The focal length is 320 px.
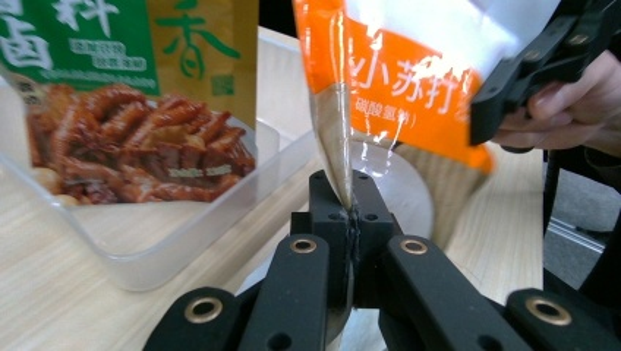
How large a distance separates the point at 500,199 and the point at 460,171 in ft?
0.69

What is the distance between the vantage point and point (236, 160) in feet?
0.78

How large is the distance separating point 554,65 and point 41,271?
0.32 metres

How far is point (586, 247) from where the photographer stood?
1.12 meters

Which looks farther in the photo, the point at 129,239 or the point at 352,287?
the point at 129,239

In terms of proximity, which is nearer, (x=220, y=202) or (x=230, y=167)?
(x=220, y=202)

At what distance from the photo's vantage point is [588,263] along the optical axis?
1064 mm

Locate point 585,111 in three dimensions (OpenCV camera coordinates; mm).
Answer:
(179, -42, 206)

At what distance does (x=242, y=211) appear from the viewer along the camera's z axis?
9.73 inches

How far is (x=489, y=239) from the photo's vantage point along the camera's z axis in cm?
28.1

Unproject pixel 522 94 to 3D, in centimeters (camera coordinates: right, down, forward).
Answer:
(10.4, -4.0, 15.5)

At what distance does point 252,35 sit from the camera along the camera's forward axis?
7.26 inches

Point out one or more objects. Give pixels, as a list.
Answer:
- pouch (388,81)

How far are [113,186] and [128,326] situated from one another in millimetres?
104

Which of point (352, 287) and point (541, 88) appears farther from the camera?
point (541, 88)

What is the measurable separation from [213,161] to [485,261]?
0.23 m

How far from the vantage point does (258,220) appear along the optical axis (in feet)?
0.86

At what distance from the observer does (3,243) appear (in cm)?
21.3
